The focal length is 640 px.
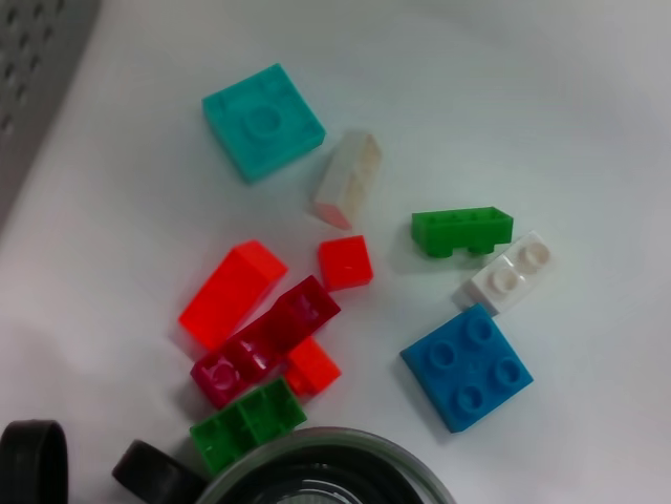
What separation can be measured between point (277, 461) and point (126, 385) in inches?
2.49

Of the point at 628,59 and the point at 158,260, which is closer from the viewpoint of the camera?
the point at 158,260

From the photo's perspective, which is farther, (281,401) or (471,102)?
(471,102)

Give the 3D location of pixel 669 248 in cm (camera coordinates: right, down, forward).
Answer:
(13.1, -0.3, 24.7)

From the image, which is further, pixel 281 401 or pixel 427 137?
pixel 427 137

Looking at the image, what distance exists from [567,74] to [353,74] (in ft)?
0.29

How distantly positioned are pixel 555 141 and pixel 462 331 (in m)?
0.09

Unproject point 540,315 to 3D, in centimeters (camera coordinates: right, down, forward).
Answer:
(7.7, 2.2, 23.2)

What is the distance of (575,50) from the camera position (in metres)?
0.27

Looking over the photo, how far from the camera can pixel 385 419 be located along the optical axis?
214 mm

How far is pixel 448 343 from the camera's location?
21.7 centimetres

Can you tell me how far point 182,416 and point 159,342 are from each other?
25 mm

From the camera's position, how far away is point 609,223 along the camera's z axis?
0.25 m

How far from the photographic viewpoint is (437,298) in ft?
0.75

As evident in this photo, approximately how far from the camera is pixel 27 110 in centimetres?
19.5

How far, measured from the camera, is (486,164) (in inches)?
9.69

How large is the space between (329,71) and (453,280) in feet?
0.30

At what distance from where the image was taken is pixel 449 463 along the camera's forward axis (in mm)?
213

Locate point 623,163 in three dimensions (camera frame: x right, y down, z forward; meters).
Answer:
(0.117, -0.037, 0.255)

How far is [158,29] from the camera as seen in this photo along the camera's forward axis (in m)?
0.24

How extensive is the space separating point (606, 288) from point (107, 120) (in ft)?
0.63
